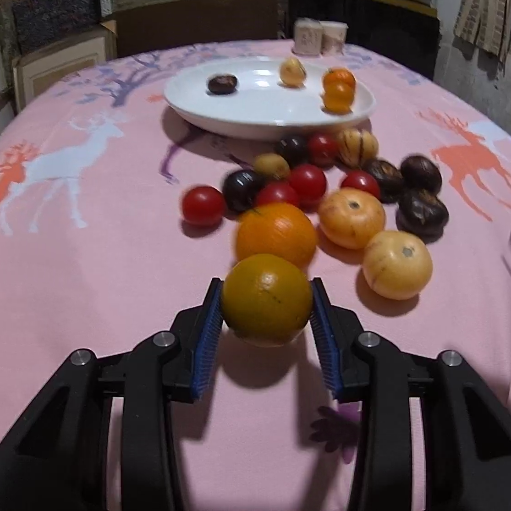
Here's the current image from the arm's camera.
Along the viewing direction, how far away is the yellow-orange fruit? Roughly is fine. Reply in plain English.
The yellow-orange fruit is at a depth of 10 centimeters.

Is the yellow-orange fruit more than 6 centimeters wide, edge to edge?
No.

